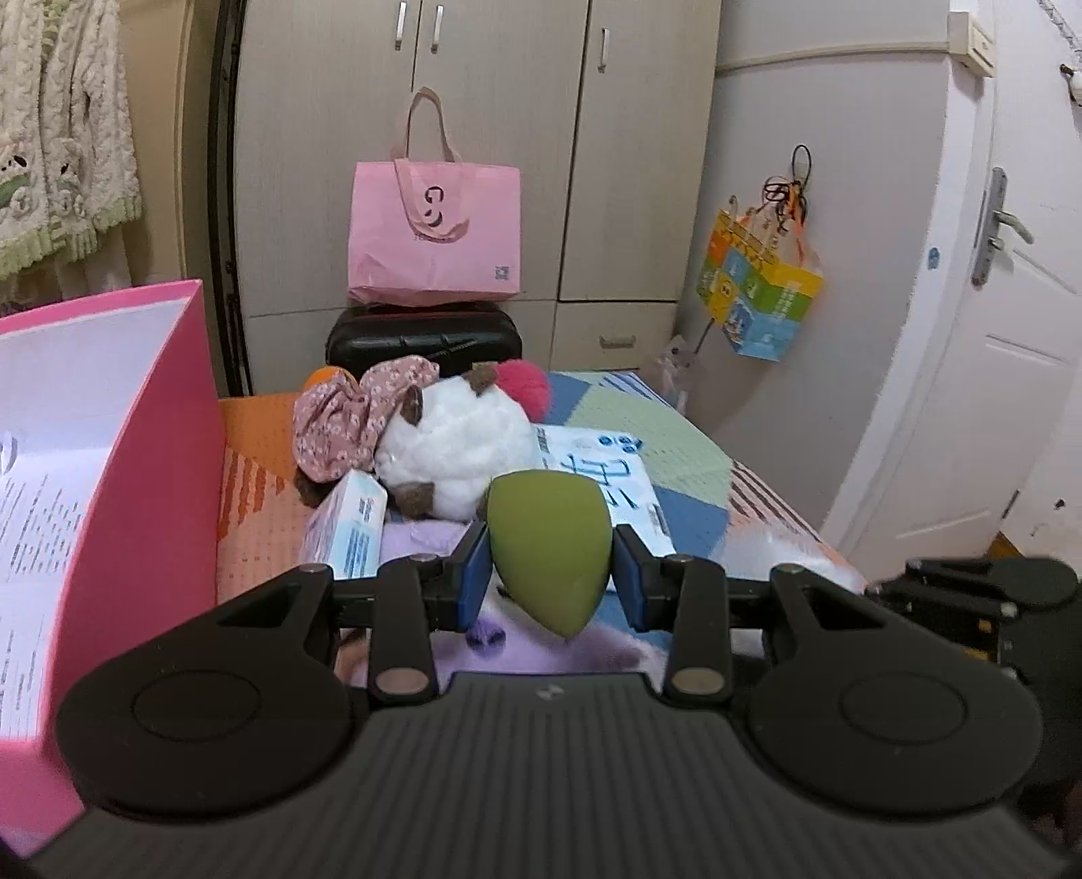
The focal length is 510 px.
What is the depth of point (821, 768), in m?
0.04
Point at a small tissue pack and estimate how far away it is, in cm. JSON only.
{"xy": [345, 524], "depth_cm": 18.7}
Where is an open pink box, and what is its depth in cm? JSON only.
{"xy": [136, 440], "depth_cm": 12.0}
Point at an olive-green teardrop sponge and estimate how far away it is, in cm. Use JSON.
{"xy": [550, 544], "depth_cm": 13.6}
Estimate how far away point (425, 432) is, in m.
0.23
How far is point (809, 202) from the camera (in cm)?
78.5
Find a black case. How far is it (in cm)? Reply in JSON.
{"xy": [425, 334], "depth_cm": 83.5}
